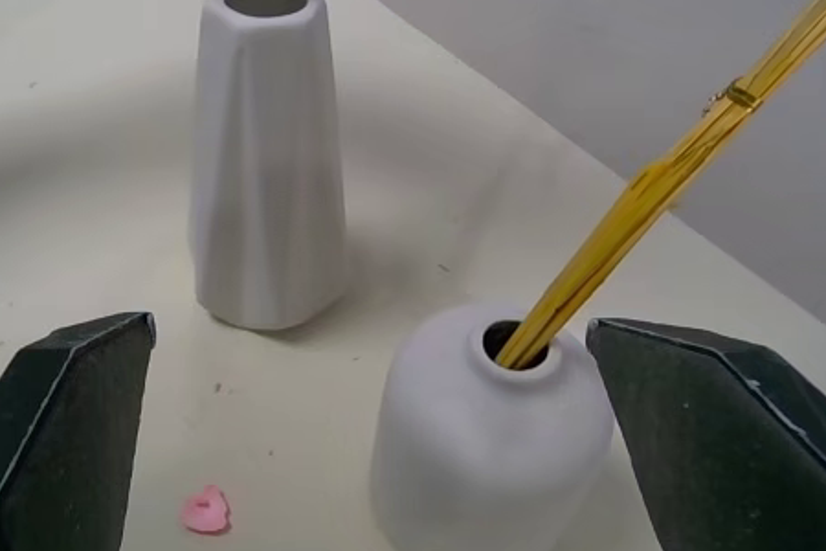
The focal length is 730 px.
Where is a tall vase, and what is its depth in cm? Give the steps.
Position in the image: (267, 186)
Edge pixels: (196, 155), (339, 151)
Span in the image = √((339 − 196)² + (155 − 151)²) = 143 px
True span ≈ 5.6 cm
Distance = focal length × true span ÷ span in the image = 730 × 5.6 ÷ 143 = 28.6 cm
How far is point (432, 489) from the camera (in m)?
0.21
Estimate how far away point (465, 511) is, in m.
0.21
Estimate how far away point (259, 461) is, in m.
0.28
